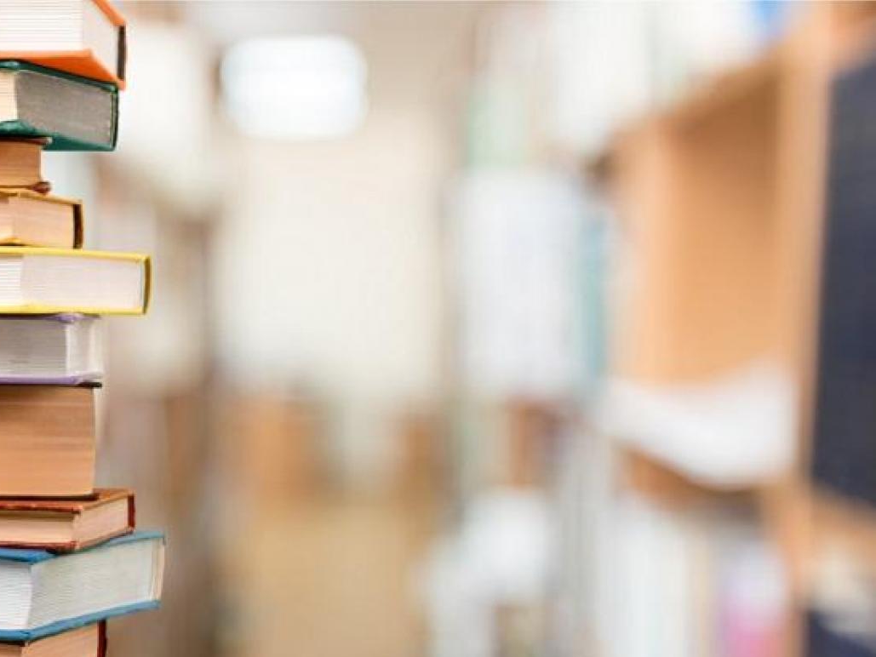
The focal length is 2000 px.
distance camera the white paper on shelf Answer: 2.64 m
